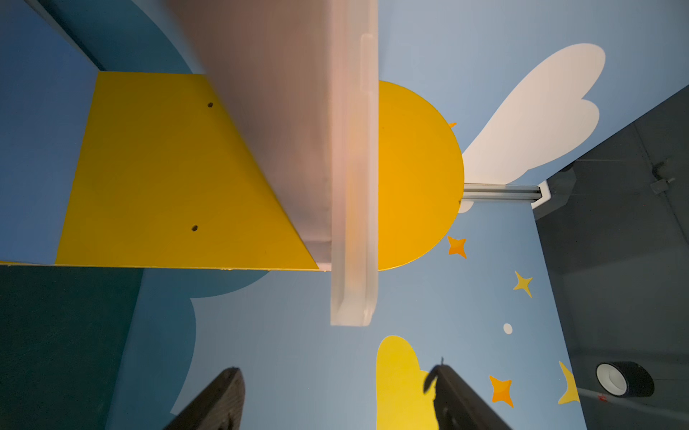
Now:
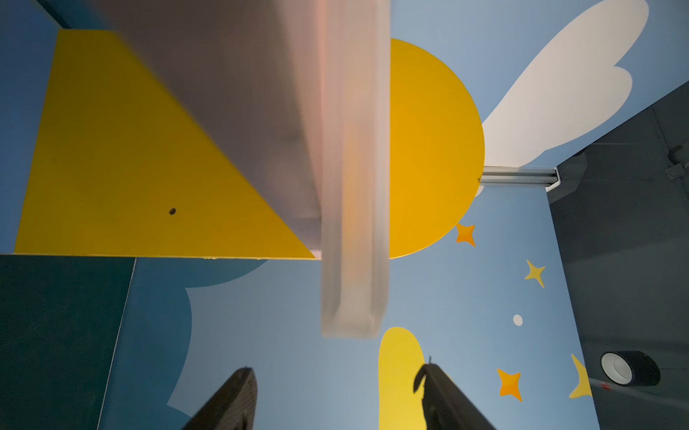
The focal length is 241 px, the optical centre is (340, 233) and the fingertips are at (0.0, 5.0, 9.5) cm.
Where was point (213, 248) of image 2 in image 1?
[230, 260]
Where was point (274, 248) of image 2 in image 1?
[285, 260]
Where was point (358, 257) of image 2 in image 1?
[356, 260]
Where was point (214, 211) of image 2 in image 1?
[231, 227]
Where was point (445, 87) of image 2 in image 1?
[428, 123]
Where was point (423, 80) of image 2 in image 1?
[408, 117]
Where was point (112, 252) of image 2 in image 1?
[139, 263]
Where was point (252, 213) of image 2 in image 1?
[268, 228]
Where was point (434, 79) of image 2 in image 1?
[417, 116]
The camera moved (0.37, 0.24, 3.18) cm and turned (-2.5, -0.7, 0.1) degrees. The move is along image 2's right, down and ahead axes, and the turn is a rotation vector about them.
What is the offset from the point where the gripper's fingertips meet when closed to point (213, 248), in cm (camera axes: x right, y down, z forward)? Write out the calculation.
Same point in image 1: (230, 260)
Lens distortion: small
Corrected for the turn = (230, 260) rotated by (2.5, 0.7, -0.1) degrees = (234, 249)
Shift in x = 234 - 213 = 21 px
Pixels from centre = 234 - 340 = -106 px
Depth = (focal length · move right - pixels from centre · move ahead) / shift = (241 · 0.37 - (-106) · 3.18) / 21 = (89.17 - (-337.08)) / 21 = 426.25 / 21 = 20.3 cm
Right of the camera ≈ -10.7 cm
Down from the camera ≈ 1.1 cm
From the fingertips = (right, down, depth) - fingertips = (-10.7, 1.1, 20.3) - (0.0, 5.0, 9.5) = (-10.7, -3.9, 10.8) cm
Between the fingers? no
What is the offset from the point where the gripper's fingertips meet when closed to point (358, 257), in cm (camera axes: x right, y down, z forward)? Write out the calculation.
Same point in image 1: (356, 260)
Lens distortion: small
Corrected for the turn = (356, 260) rotated by (2.5, 0.7, -0.1) degrees = (359, 249)
Shift in y = 249 - 257 = -8 px, too small to triangulate
Depth ≈ 6.9 cm
Right of the camera = (x - centre x) · depth / focal length = (358 - 340) · 6.9 / 241 = 0.5 cm
Down from the camera = (y - centre y) · depth / focal length = (257 - 233) · 6.9 / 241 = 0.7 cm
From the fingertips = (right, down, depth) - fingertips = (0.5, 0.7, 6.9) - (0.0, 5.0, 9.5) = (0.5, -4.3, -2.6) cm
Between the fingers? no
